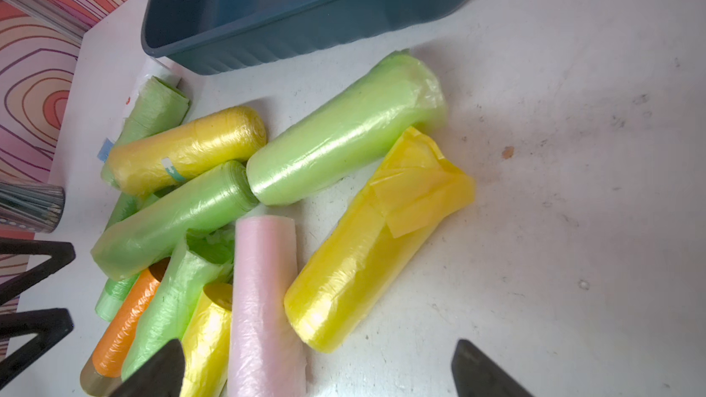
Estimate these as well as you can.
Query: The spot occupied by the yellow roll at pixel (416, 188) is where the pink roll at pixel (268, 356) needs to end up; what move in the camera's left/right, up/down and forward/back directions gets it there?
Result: Right: 0.092 m, up: 0.108 m and back: 0.032 m
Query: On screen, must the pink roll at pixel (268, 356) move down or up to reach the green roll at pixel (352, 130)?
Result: Up
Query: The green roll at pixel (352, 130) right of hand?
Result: Yes
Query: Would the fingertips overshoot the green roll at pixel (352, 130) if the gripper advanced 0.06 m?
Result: No
